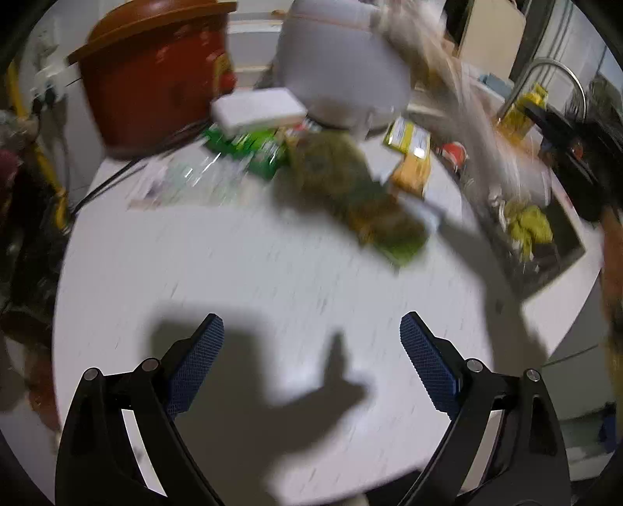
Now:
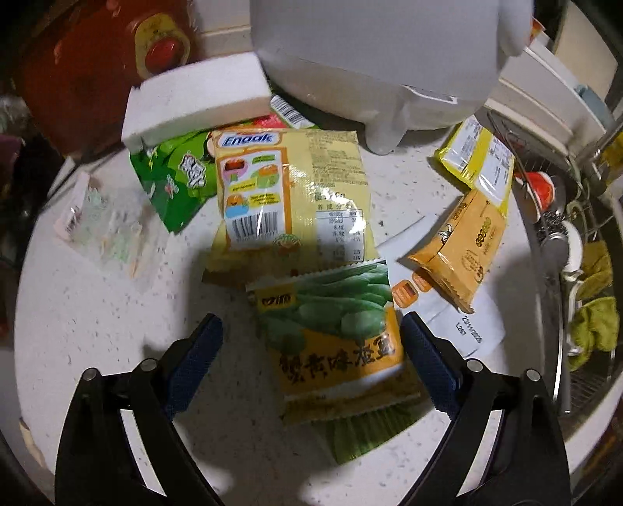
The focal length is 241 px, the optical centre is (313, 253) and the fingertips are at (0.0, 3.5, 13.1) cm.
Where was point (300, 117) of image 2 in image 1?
[316, 124]
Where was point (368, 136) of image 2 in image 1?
[350, 134]
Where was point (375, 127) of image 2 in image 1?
[355, 129]
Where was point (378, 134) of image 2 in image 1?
[356, 132]
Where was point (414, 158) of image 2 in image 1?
[374, 143]
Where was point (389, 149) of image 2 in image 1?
[362, 139]
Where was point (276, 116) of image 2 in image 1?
[303, 124]
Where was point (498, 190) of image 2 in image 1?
[422, 152]
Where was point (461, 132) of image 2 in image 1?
[395, 127]
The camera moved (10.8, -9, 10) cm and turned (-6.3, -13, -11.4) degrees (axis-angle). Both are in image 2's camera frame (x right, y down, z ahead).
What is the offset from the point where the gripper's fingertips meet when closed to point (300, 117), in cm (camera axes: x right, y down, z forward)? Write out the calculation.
Same point in image 1: (316, 124)
Lens distortion: too large to triangulate
Depth by eye ≈ 15.3 cm
Right of the camera ≈ -0.9 cm
Down from the camera ≈ -9.8 cm
From the fingertips = (right, down, depth) - fingertips = (-0.9, -9.8, 15.3) - (0.0, 3.5, 13.1) = (-0.9, -13.3, 2.2) cm
Between the fingers? no
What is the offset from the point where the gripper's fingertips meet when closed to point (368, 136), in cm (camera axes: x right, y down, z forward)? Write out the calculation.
Same point in image 1: (350, 134)
Lens distortion: too large to triangulate
Depth by eye ≈ 15.9 cm
Right of the camera ≈ 4.0 cm
Down from the camera ≈ -8.7 cm
From the fingertips = (right, down, depth) - fingertips = (4.0, -8.7, 15.9) - (0.0, 3.5, 13.1) = (4.0, -12.2, 2.8) cm
Between the fingers? no
